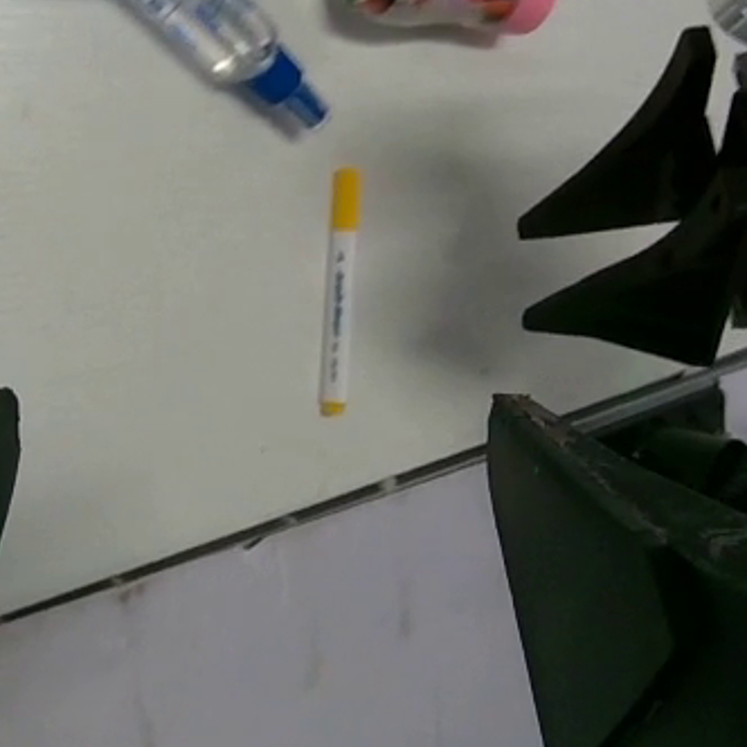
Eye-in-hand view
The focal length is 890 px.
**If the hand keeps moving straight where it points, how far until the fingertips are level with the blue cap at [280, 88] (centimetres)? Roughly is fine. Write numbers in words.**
Twenty-four centimetres

